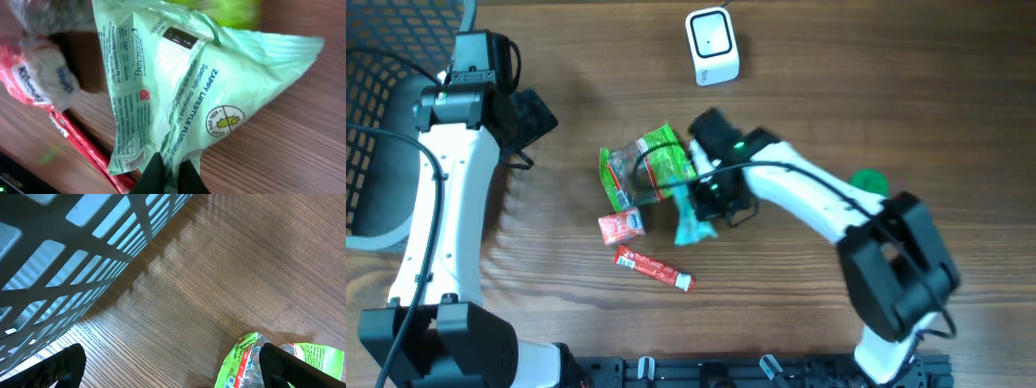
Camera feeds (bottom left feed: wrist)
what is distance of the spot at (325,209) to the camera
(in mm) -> Roughly 281 millimetres.
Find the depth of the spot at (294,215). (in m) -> Roughly 0.28 metres.
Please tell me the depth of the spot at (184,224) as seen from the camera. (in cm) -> Roughly 28 centimetres.
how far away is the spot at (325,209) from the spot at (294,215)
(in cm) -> Roughly 5 centimetres.
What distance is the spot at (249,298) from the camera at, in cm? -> Roughly 29 centimetres.
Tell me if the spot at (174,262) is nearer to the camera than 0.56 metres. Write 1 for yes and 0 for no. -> 1
